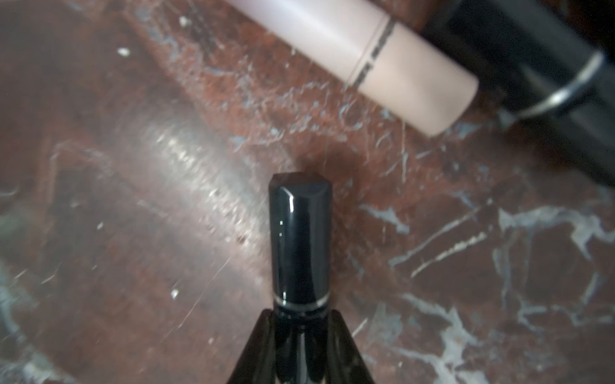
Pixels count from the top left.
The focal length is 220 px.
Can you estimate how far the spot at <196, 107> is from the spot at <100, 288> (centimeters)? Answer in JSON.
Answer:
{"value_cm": 10.1}
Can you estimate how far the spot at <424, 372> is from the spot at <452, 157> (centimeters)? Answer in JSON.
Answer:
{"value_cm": 9.6}
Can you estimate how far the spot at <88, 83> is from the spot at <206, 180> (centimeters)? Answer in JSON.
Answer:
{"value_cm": 5.6}
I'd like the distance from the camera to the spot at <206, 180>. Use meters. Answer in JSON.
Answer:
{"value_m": 0.090}
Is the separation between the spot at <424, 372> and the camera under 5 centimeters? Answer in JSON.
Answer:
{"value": false}
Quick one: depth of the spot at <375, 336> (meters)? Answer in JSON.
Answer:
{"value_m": 0.106}
